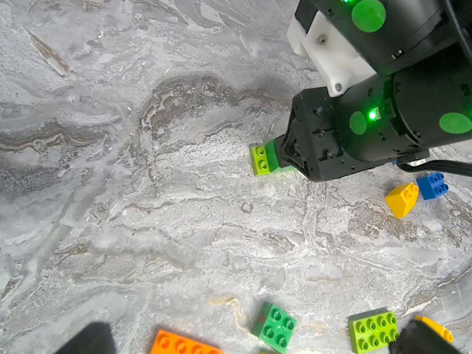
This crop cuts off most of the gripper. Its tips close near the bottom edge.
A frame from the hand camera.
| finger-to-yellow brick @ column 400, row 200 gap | 0.368 metres |
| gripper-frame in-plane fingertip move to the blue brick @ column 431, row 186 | 0.248 metres to the right, then 0.139 metres down |
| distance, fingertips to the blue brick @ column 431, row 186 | 0.428 metres |
